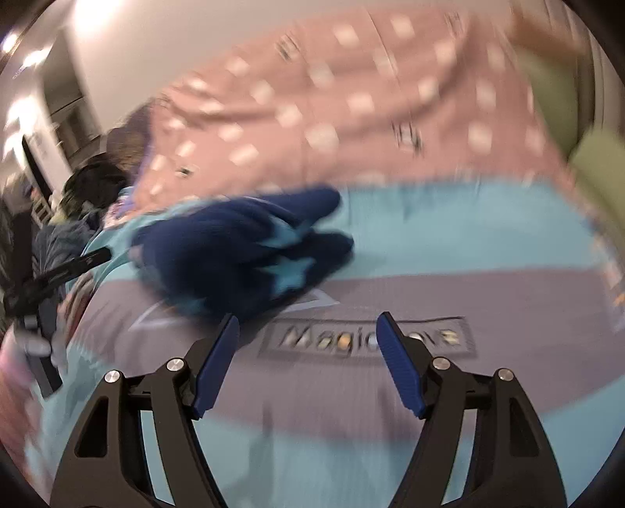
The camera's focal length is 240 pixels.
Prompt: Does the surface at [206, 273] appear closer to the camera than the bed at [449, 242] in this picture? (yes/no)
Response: Yes.

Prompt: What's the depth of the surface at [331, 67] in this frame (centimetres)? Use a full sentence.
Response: Seen from the camera, the surface at [331, 67] lies at a depth of 58.0 centimetres.

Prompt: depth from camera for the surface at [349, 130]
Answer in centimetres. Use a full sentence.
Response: From the viewpoint of this photo, the surface at [349, 130] is 50.5 centimetres away.

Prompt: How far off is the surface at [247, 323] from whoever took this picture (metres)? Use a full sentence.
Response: Looking through the camera, the surface at [247, 323] is about 0.213 metres away.

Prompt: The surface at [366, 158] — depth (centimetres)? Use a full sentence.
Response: The range from the camera to the surface at [366, 158] is 46.6 centimetres.

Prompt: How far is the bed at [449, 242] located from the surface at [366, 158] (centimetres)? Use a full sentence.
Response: The vector from the bed at [449, 242] to the surface at [366, 158] has a length of 26.9 centimetres.

